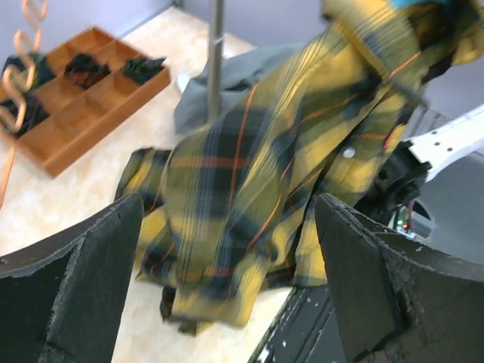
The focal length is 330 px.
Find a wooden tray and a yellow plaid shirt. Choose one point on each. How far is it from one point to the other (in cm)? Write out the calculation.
Wooden tray: at (84, 116), depth ≈ 73.2 cm
Yellow plaid shirt: at (229, 231), depth ≈ 29.6 cm
Gap across the image ≈ 35.7 cm
Depth gap = 73.2 − 29.6 = 43.6 cm
Total distance = √(gap across the image² + depth gap²) = √(35.7² + 43.6²) = 56.4 cm
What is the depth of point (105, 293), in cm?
10.4
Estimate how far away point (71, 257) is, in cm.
8.3
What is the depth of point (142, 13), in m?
0.966
